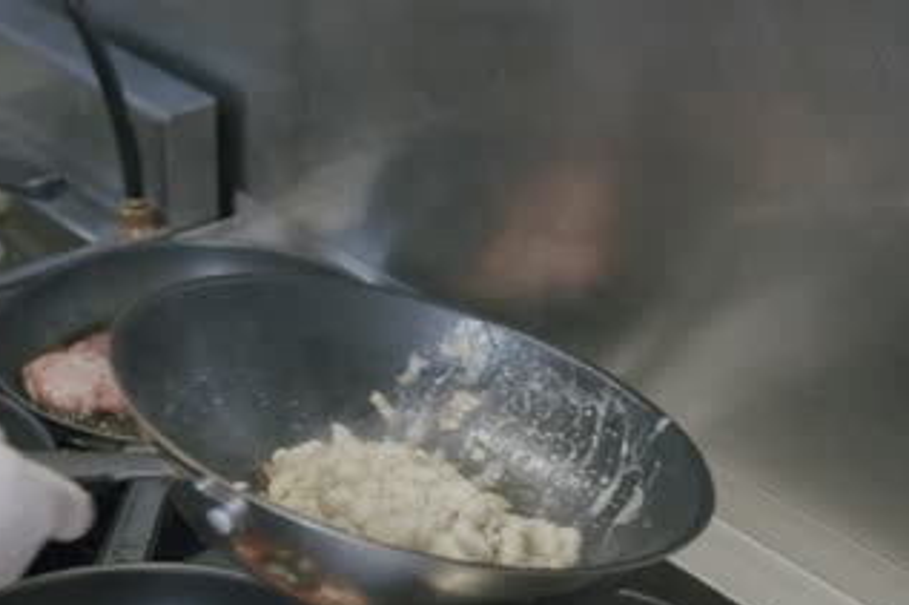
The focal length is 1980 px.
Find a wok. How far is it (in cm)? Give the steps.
Position in the image: (422, 362)
Edge pixels: (113, 356), (703, 523)
Size in the image = sqrt((703 - 113)**2 + (523 - 356)**2) = 613 px
Actual size ~ 29.9 cm
Distance = focal length * actual size / size in the image = 1980 * 29.9 / 613 = 96.6 cm
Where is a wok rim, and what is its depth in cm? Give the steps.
Position in the image: (388, 549)
Edge pixels: (113, 348), (709, 514)
Size in the image = sqrt((709 - 113)**2 + (514 - 348)**2) = 619 px
Actual size ~ 26.8 cm
Distance = focal length * actual size / size in the image = 1980 * 26.8 / 619 = 85.7 cm
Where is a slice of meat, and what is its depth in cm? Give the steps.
Position in the image: (75, 379)
Edge pixels: (24, 374), (119, 388)
Size in the image = sqrt((119 - 24)**2 + (388 - 374)**2) = 96 px
Actual size ~ 5.4 cm
Distance = focal length * actual size / size in the image = 1980 * 5.4 / 96 = 111.4 cm
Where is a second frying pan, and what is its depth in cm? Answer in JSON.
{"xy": [101, 305], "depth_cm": 119.6}
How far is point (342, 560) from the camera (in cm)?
80.5
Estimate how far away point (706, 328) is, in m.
1.023
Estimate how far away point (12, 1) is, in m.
1.393
